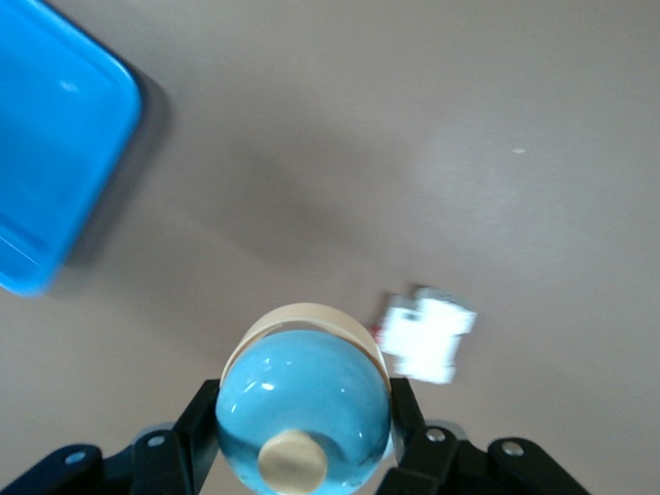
### 2 inches: is the blue bell at (303, 409) farther than that from the camera?
Yes

### Where along the depth axis is point (279, 319), counting from the camera? Reply in plain English.
Point (279, 319) has a depth from the camera of 5.5 inches.

### What's the distance to point (209, 355) from the camera position? Reply in plain English.
Point (209, 355) lies at roughly 16.9 inches from the camera.

### distance from camera to point (61, 131)? Reply in plain English.
The distance from the camera to point (61, 131) is 15.4 inches.

